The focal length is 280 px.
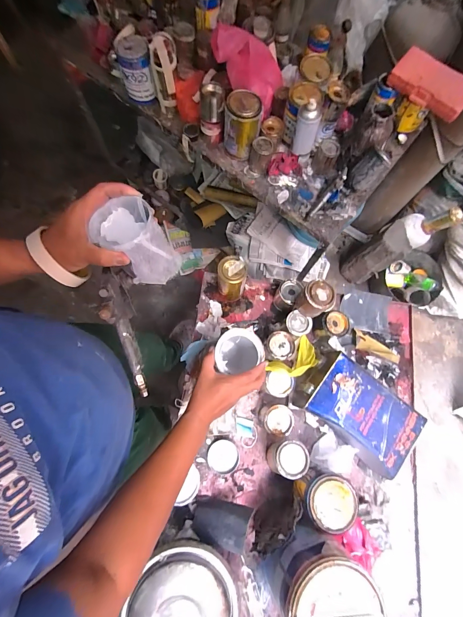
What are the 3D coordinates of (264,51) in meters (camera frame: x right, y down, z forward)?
(0.091, -0.712, 0.784)

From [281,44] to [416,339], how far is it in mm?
1443

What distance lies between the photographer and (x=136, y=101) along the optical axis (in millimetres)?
948

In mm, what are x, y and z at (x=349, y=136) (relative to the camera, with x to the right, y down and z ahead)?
(343, -497, 810)

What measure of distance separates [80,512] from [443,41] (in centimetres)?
155.5

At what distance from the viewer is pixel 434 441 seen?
1.475 metres

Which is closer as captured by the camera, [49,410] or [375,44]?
[49,410]

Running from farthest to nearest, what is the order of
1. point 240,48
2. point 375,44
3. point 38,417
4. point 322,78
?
point 375,44 > point 322,78 > point 240,48 > point 38,417

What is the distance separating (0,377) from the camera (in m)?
0.266

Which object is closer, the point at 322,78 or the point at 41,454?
the point at 41,454

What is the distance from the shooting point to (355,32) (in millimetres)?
919

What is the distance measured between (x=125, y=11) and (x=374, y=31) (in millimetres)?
861

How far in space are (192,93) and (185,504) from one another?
113.9cm

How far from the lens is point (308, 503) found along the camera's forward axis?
1.836 feet

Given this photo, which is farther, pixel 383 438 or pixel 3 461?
pixel 383 438

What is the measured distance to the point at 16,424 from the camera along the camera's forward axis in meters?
0.254

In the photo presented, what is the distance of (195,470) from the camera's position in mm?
677

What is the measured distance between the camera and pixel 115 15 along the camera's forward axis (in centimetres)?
97.2

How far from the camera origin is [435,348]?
58.43 inches

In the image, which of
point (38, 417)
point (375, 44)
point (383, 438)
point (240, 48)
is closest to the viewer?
point (38, 417)

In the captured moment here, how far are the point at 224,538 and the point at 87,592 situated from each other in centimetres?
36.4

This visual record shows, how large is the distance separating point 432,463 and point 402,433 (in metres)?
1.240

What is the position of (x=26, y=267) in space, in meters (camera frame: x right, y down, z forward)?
(-0.253, -0.050, 0.350)
